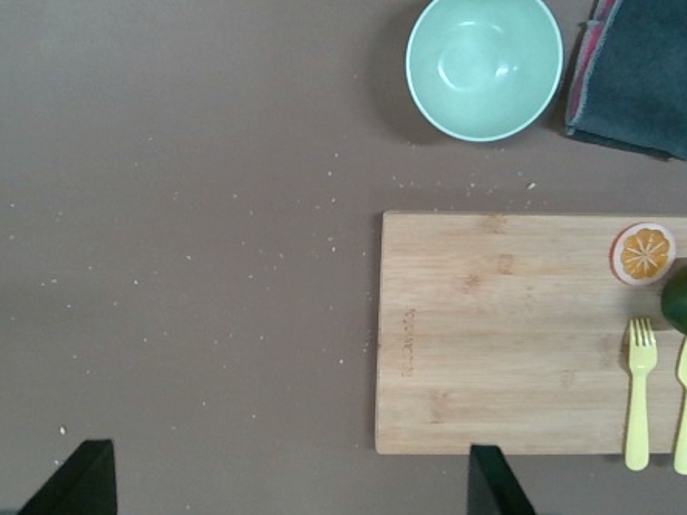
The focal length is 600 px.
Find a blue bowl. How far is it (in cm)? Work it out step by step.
Position in the image: (483, 51)
Opposite edges: (407, 59), (562, 59)
Apparent size = 562 - 407 = 155 px
Real size ≈ 11.7 cm
Depth = focal length × real size / apparent size = 600 × 11.7 / 155 = 45.3 cm
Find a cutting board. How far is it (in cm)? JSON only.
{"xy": [504, 307], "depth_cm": 54.3}
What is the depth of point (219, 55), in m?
0.502
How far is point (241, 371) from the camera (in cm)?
57.2
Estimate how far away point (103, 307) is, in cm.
55.5
